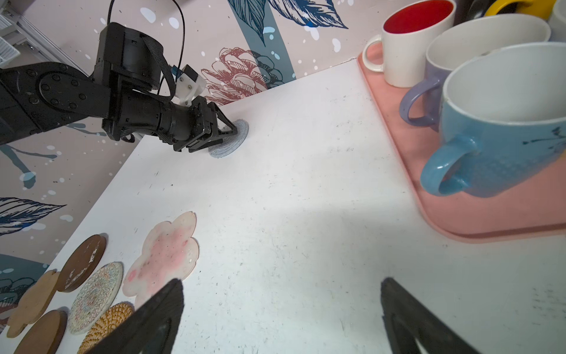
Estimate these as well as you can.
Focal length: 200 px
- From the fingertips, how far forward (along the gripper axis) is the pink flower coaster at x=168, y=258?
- 17.5 cm
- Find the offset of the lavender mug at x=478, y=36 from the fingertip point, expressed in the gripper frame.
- right by 21.4 cm, up by 11.6 cm, forward by 18.9 cm
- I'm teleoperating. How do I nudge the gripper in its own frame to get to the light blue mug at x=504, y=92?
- right by 19.3 cm, up by 6.9 cm, forward by 11.7 cm
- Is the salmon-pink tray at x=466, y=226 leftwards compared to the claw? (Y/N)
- N
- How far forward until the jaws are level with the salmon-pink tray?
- 8.3 cm
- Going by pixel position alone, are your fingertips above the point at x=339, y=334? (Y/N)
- Y
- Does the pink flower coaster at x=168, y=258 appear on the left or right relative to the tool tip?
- left
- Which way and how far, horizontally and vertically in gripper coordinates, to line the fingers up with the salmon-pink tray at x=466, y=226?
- right by 17.7 cm, down by 3.9 cm
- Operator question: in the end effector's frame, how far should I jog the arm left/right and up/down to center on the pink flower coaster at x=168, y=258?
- left by 18.6 cm, down by 17.8 cm
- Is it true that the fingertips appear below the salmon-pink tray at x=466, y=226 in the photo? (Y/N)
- Y
